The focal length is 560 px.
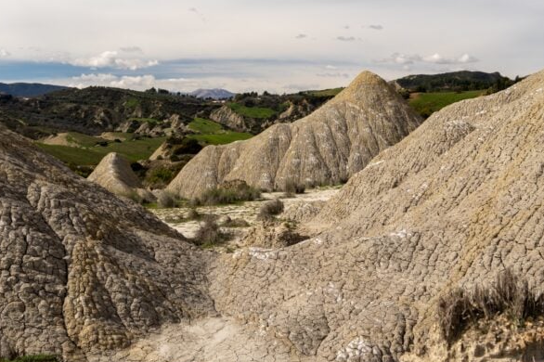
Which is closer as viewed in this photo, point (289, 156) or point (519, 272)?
point (519, 272)

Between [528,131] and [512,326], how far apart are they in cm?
836

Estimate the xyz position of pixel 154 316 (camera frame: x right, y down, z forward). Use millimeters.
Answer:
(-2483, 2875, 11706)

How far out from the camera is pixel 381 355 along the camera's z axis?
31.7ft

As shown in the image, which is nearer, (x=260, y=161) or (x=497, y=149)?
(x=497, y=149)

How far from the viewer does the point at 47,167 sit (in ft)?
50.6

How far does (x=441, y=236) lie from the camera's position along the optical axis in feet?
39.4

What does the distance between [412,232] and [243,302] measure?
13.3ft

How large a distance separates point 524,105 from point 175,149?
4430 cm

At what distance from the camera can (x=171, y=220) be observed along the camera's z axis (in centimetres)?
2664

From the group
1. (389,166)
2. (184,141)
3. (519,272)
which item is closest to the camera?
(519,272)

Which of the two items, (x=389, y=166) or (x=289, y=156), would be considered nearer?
(x=389, y=166)

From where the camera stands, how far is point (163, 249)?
14310 millimetres

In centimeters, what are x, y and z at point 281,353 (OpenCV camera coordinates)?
(18, 317, 1025)

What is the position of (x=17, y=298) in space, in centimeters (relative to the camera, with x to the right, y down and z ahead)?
(-510, 235, 1103)

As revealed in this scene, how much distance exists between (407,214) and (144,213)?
7584mm

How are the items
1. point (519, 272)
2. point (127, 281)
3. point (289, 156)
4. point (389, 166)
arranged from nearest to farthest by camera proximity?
1. point (519, 272)
2. point (127, 281)
3. point (389, 166)
4. point (289, 156)

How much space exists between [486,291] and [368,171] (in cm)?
1452

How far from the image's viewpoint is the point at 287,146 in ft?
126

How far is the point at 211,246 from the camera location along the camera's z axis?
20.1 m

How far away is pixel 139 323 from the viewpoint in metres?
11.4

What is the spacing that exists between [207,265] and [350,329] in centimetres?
492

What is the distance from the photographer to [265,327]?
36.3 ft
